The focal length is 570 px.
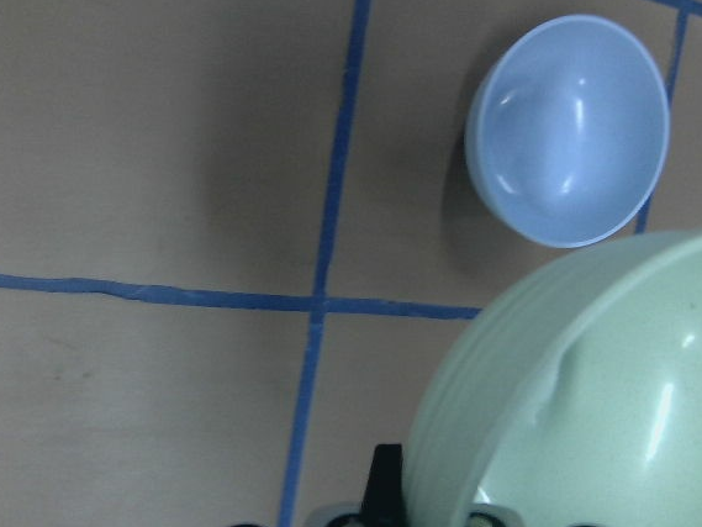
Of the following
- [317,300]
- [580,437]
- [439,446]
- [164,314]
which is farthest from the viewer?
[317,300]

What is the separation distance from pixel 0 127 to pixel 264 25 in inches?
6.08

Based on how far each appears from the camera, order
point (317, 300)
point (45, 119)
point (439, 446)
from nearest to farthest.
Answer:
point (439, 446) < point (45, 119) < point (317, 300)

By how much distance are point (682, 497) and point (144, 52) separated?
12.84 inches

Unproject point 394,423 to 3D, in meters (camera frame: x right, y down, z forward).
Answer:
(0.031, 0.114, 0.403)

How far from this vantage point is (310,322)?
0.374 meters

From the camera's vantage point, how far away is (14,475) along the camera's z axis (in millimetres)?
337

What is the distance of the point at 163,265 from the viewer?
34.3cm

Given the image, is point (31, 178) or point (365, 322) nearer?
point (31, 178)

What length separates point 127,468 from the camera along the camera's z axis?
35.5 centimetres

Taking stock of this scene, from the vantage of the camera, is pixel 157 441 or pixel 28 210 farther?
pixel 157 441

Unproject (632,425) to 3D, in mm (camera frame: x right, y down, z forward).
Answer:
(85, 49, 170)

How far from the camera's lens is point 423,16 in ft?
1.193

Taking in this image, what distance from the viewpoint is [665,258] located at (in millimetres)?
114

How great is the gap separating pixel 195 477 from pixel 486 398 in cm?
30.6

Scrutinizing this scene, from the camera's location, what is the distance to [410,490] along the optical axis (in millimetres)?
129

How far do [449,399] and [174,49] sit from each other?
28.0 cm

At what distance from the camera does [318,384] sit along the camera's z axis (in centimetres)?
38.2

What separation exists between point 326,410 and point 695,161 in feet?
1.119

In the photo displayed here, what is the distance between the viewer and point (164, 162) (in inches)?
13.18

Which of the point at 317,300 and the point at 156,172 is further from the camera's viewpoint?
the point at 317,300

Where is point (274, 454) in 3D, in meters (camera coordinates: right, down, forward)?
(-0.051, 0.128, 0.381)

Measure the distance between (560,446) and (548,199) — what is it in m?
0.255
